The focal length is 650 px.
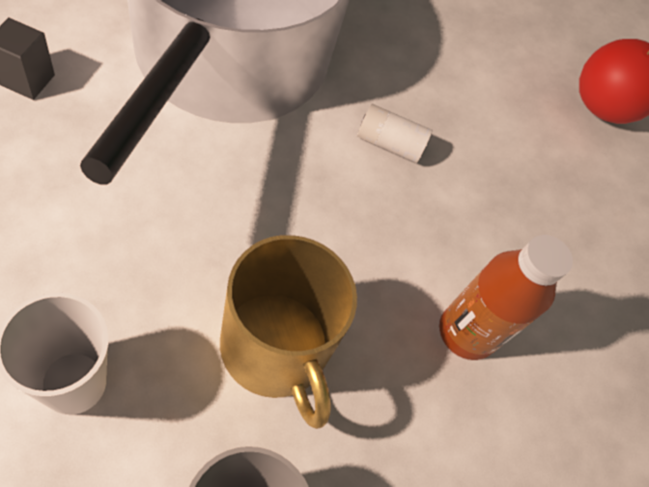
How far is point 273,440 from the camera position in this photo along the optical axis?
0.47m

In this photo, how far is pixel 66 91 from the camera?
0.58 m

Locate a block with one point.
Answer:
[20, 58]

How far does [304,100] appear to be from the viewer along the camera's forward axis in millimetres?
623

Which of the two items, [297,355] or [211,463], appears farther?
[297,355]

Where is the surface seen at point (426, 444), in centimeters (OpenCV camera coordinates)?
(7.6, 15.0, 49.3)

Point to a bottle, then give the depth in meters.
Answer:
(505, 298), 0.448 meters

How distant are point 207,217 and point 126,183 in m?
0.08

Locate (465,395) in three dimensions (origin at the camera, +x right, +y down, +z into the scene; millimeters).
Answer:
(109, 119, 518)

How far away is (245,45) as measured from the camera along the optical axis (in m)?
0.51

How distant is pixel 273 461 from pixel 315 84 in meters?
0.36

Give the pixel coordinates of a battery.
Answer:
[394, 132]

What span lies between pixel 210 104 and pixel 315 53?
103 mm

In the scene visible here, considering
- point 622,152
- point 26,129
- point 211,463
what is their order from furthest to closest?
point 622,152 → point 26,129 → point 211,463

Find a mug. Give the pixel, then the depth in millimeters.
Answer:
[287, 315], 516 millimeters

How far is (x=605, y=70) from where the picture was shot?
2.094 ft

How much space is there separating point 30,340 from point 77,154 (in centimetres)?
19.5

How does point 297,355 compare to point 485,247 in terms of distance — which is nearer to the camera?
point 297,355

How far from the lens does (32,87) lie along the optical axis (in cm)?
55.9

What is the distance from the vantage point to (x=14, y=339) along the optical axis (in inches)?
15.84

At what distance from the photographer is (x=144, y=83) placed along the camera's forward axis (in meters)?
0.44
